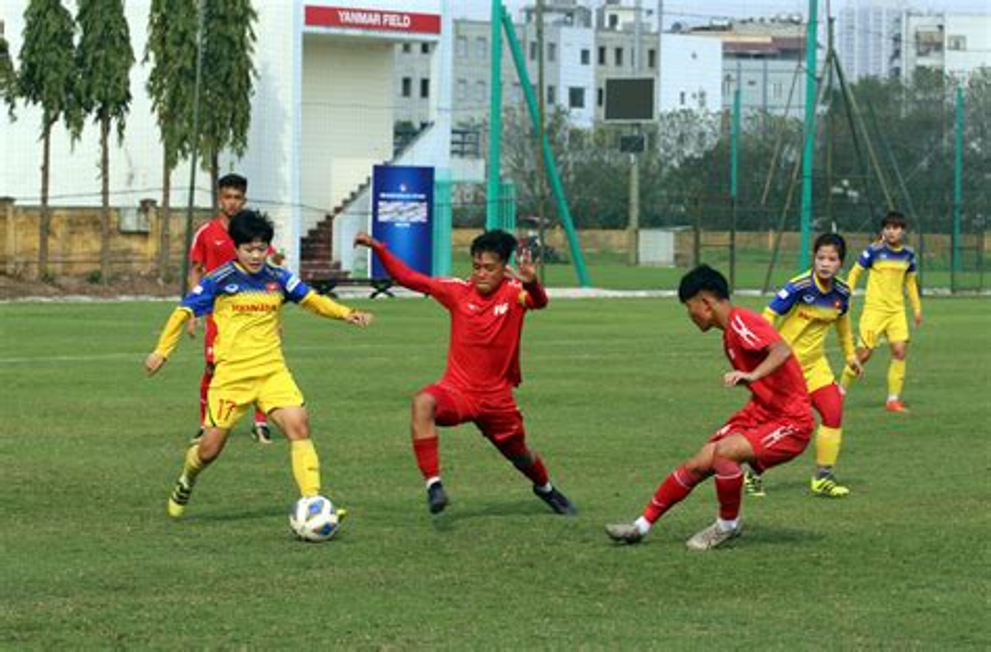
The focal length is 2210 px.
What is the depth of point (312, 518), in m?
11.727
